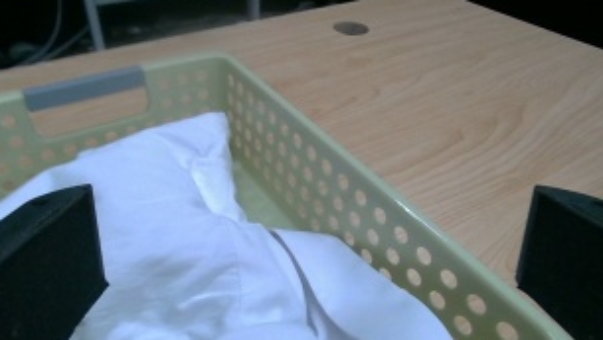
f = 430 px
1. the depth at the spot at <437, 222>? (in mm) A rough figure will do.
321 mm
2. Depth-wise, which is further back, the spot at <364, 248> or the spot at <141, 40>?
The spot at <141, 40>
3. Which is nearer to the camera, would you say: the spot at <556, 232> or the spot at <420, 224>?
The spot at <556, 232>
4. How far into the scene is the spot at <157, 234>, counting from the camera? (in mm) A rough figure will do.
199 mm
